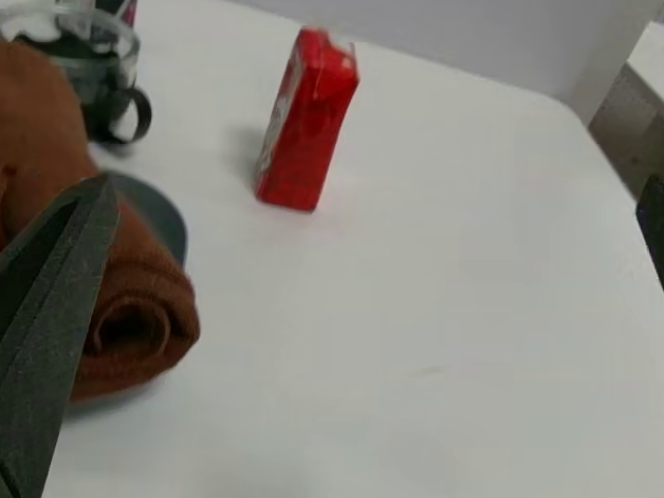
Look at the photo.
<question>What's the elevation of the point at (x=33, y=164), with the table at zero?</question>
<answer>Around 80 millimeters.</answer>
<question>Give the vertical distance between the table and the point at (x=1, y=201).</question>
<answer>Around 72 millimeters.</answer>
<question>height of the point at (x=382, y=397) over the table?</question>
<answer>Around 0 millimeters.</answer>
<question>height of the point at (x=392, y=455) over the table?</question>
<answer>Around 0 millimeters.</answer>
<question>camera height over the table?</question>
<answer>Around 213 millimeters.</answer>
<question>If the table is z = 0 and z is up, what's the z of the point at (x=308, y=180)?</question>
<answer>Around 22 millimeters.</answer>
